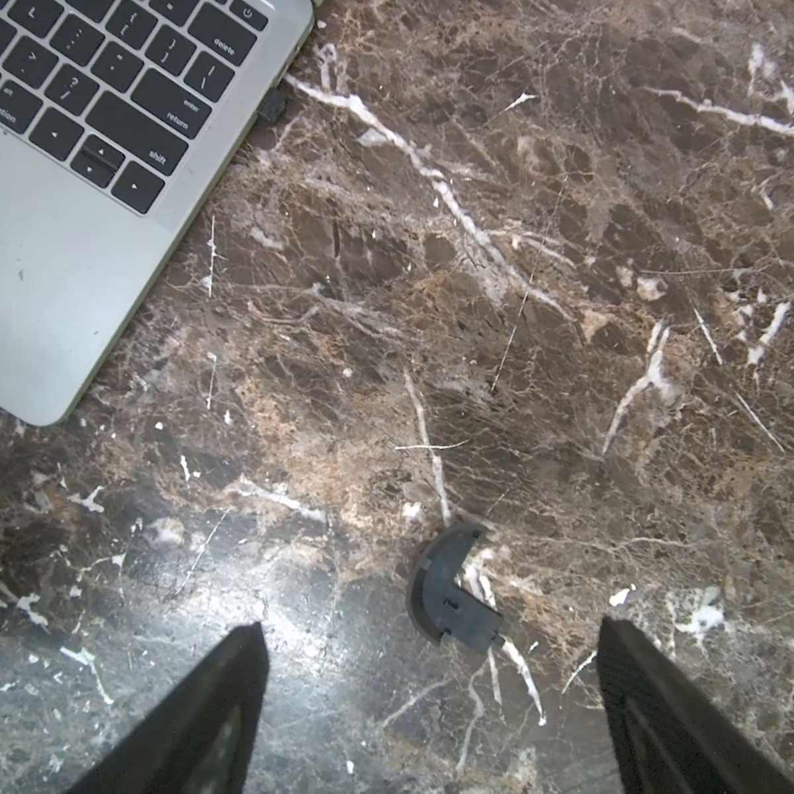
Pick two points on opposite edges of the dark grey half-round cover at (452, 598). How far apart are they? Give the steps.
Real span ≈ 5.0 cm
Edge pixels: (439, 533), (461, 642)
Span in pixels = √((461 − 439)² + (642 − 533)²) = 111 px
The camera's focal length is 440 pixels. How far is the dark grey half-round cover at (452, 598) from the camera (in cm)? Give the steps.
Depth = focal length × real span / span in pixels = 440 × 5.0 / 111 = 19.8 cm
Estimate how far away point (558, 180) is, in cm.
22.4
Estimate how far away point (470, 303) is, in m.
0.22
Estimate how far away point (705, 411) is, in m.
0.23
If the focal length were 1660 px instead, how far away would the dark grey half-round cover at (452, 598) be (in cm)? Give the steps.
Depth = focal length × real span / span in pixels = 1660 × 5.0 / 111 = 74.8 cm
